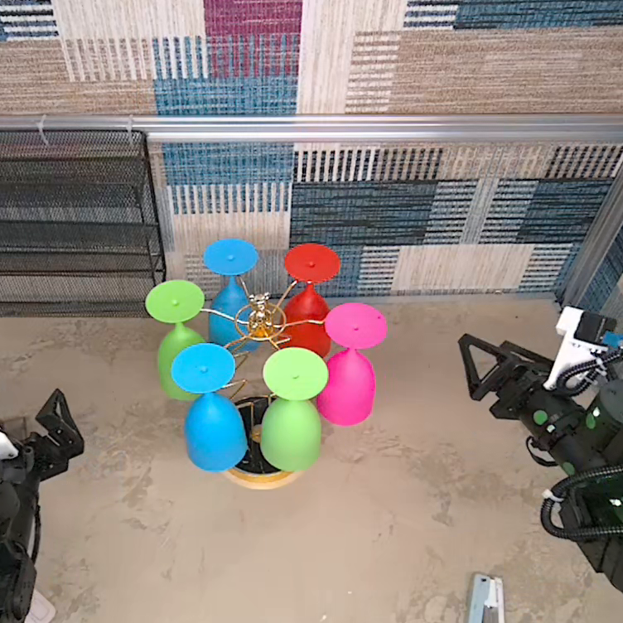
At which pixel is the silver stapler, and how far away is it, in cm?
(486, 603), 83.8 cm
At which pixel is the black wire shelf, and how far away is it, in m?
(33, 224), 1.113 m
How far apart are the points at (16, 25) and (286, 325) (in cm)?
54.8
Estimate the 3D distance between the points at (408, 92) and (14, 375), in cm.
80.8
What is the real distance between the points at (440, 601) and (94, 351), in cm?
71.5
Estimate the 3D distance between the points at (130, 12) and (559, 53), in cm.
60.4
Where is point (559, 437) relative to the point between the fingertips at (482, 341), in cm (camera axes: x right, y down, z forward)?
4.3, 10.5, -10.2
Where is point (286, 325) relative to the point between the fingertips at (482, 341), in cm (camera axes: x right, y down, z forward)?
-23.8, -2.2, 3.2
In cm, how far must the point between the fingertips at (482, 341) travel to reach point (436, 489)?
30.3
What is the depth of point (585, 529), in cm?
59.8
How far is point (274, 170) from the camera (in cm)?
104.8
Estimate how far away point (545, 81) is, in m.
0.933
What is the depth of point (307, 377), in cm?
73.0
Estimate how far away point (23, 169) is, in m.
1.030
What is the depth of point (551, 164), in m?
1.047
